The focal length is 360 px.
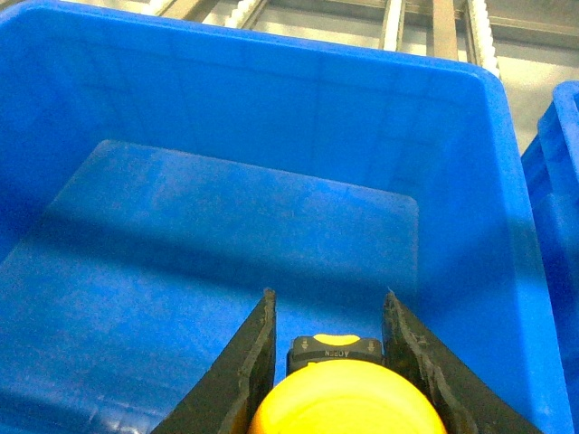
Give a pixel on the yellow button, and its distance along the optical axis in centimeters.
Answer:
[348,409], 6.4 centimeters

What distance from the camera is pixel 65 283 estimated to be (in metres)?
0.349

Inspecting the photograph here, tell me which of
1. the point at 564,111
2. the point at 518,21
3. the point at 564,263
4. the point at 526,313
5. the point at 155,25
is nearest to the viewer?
the point at 526,313

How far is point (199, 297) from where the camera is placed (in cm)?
34.8

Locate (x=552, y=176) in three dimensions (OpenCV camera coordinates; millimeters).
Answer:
(187, -34, 266)

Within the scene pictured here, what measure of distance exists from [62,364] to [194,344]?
0.109 metres

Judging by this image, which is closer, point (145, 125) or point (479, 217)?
point (479, 217)

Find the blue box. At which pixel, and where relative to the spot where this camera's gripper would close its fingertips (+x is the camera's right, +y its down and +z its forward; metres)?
[226,234], offset (-0.085, -0.011, 0.289)

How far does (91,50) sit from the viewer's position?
0.352m

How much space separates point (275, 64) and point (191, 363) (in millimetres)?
273

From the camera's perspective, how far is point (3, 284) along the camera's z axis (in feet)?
1.131

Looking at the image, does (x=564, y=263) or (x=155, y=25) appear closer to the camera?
(x=564, y=263)

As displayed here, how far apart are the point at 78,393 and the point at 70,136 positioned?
27.4 centimetres

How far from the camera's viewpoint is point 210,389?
65mm

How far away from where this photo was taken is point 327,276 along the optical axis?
0.366m

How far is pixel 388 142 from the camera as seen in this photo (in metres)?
0.368

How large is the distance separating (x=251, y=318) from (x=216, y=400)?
0.024 metres

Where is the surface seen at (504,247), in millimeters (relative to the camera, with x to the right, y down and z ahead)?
(118, 14, 207)

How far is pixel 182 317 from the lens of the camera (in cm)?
33.5
